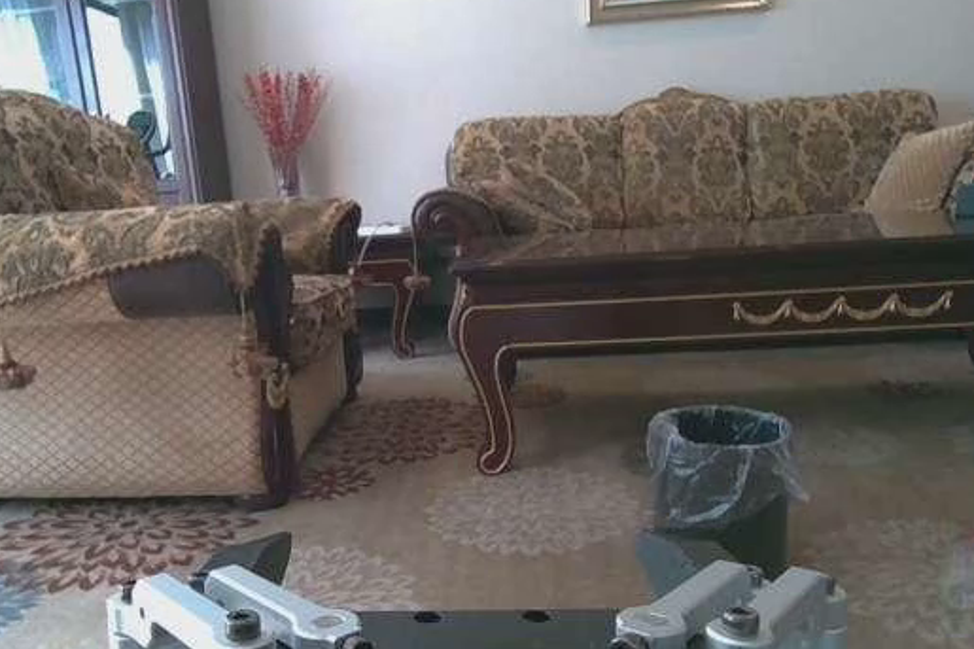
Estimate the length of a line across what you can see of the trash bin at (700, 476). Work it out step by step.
True size ≈ 21.6 cm
Edges: (649, 463), (787, 500)
Apparent size = √((787 − 649)² + (500 − 463)²) = 143 px
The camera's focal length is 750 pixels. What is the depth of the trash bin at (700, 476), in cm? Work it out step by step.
Distance from the camera = focal length × true size / apparent size = 750 × 21.6 / 143 = 113.3 cm
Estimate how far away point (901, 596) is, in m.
1.169
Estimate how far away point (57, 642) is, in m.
1.204
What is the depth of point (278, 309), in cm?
161.4
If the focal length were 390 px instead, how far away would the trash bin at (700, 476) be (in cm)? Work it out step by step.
Distance from the camera = focal length × true size / apparent size = 390 × 21.6 / 143 = 58.9 cm
